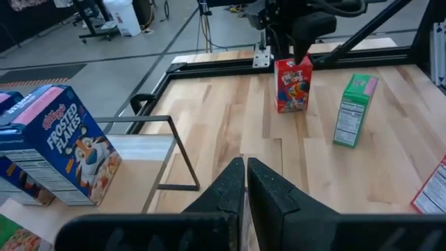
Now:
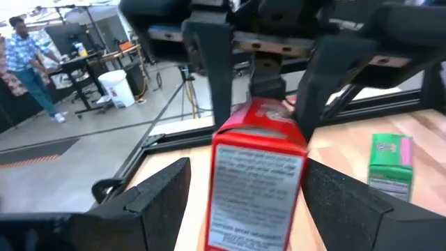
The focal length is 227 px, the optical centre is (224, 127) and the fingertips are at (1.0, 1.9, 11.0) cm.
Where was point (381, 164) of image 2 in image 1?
[350, 92]
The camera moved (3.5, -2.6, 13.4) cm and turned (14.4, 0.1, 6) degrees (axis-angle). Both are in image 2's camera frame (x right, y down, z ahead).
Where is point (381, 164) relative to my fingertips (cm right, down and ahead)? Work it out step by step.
Match in image 1: (350, 92)
Lens distortion: small
Corrected for the turn = (350, 92) rotated by (-14.4, -0.1, -6) degrees = (346, 137)
Shift in x = 346 - 381 = -35 px
Pixels from centre = 346 - 224 = 122 px
Depth = (focal length * move right - pixels from centre * move ahead) / shift = (227 * 3.5 - 122 * 13.4) / (-35) = (794.5 - 1634.8) / (-35) = -840.3 / (-35) = 24.0 cm
Right of the camera ~ 16.8 cm
Down from the camera ~ 4.0 cm
From the fingertips = (right, down, depth) - fingertips = (16.8, 4.0, 24.0) - (1.0, 1.9, 11.0) = (15.8, 2.1, 13.0) cm
Would closing now pinch that exact spot? no
